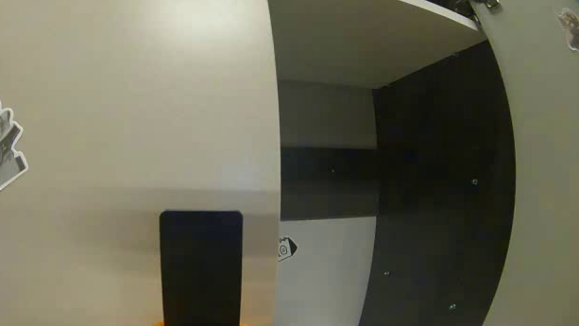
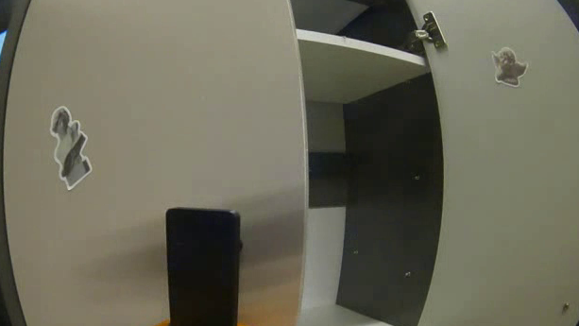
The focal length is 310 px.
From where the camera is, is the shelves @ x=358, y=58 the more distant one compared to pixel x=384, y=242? nope
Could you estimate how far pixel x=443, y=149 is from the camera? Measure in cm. 33.5
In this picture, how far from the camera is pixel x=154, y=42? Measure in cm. 16.1
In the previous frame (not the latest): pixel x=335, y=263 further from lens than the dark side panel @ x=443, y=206 yep
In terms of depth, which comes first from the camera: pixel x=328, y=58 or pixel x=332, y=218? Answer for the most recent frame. pixel x=328, y=58
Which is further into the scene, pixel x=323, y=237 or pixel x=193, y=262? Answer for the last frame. pixel x=323, y=237
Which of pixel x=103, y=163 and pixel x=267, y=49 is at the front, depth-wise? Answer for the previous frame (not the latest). pixel x=103, y=163
